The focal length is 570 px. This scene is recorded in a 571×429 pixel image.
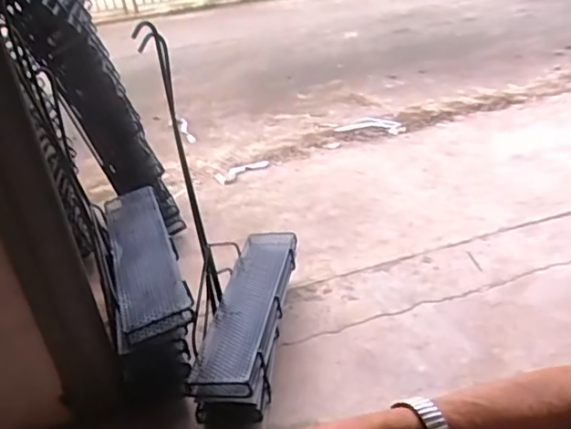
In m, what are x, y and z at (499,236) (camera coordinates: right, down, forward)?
(0.721, 0.075, 1.928)

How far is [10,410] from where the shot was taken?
4.166ft

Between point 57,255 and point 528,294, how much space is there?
1.25 metres

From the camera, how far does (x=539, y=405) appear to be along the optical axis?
0.37 metres

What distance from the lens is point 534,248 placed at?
1.82 metres

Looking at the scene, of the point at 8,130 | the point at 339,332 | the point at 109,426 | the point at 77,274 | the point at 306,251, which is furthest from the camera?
the point at 306,251

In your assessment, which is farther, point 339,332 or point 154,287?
point 339,332

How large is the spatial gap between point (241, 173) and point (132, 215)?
124.8 cm

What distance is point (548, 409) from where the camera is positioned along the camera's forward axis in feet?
1.21

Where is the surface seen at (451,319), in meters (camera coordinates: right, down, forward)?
(0.454, 0.287, 1.570)

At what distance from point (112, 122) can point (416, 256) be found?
1168 millimetres

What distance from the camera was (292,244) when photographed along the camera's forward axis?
5.692ft

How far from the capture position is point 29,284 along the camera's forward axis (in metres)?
1.19

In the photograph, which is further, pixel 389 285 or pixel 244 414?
pixel 389 285

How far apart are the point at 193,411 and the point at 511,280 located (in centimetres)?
100.5

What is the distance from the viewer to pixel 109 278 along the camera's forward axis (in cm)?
137.6

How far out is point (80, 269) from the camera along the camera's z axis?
121.4cm

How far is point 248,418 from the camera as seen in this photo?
1280mm

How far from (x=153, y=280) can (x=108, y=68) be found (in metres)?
0.95

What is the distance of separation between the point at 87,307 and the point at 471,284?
1.12 metres

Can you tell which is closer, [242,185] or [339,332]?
[339,332]

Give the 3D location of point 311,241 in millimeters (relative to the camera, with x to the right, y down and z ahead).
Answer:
(97, 101, 2138)

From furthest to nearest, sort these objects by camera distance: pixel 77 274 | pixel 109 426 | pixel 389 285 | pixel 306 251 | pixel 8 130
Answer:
pixel 306 251, pixel 389 285, pixel 109 426, pixel 77 274, pixel 8 130
